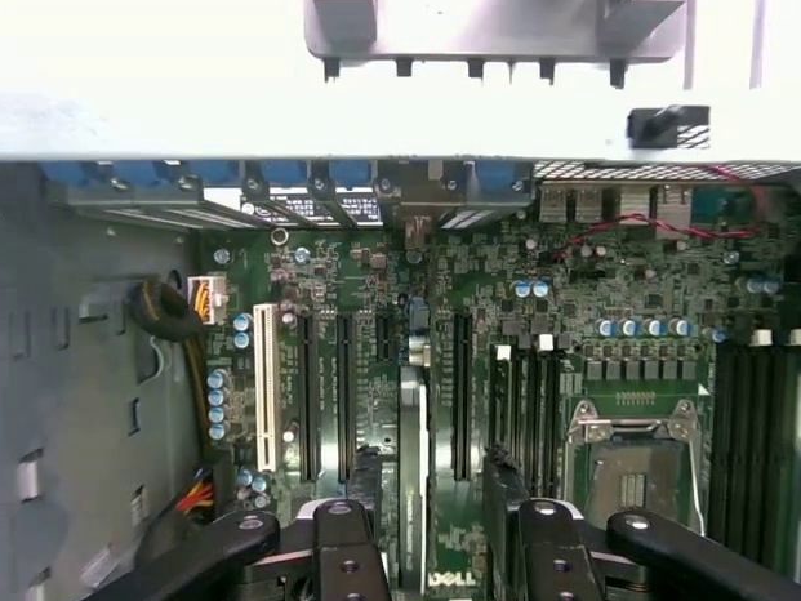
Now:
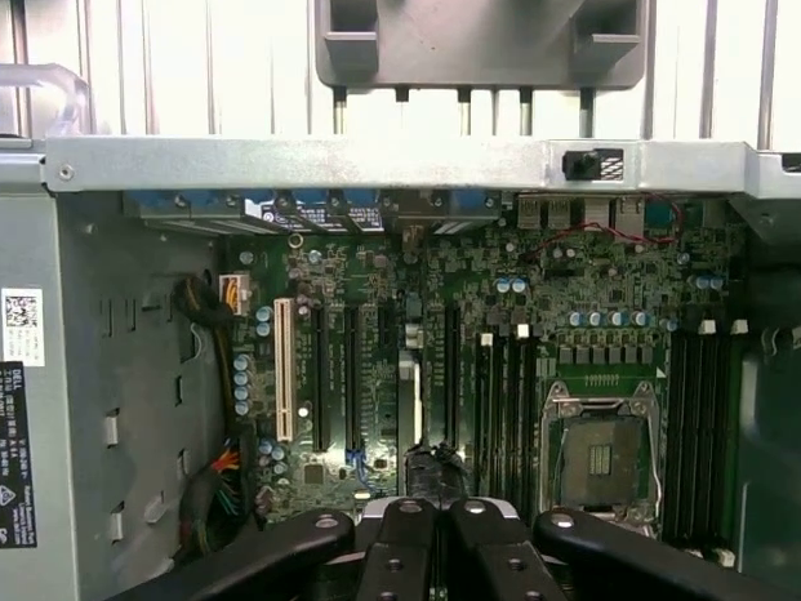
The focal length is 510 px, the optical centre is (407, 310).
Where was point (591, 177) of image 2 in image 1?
[665, 144]
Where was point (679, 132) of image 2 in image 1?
hidden
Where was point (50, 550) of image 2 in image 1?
out of view
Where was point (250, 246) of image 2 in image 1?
[226, 243]
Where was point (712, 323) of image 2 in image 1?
[768, 333]
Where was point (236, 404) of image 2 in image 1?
[211, 427]
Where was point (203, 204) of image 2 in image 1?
[149, 186]
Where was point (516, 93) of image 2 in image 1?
[536, 66]
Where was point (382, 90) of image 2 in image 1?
[380, 62]
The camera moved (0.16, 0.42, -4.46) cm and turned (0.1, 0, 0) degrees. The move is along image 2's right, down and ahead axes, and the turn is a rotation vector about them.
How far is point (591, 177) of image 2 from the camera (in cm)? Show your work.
Match in image 1: (665, 144)
Lens distortion: small
With the camera's turn undone = (665, 144) rotated by (-0.1, 0, 0) degrees = (665, 145)
Shift in x = 665 - 591 = 74 px
Pixels from centre = 665 - 407 = 258 px
Depth = (focal length * move right - pixels from centre * move ahead) / shift = (510 * 0.16 - 258 * (-4.46)) / 74 = (81.6 - (-1150.68)) / 74 = 1232.28 / 74 = 16.7 cm
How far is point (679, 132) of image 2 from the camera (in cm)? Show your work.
Match in image 1: hidden, so can't triangulate
Depth ~ 33.0 cm
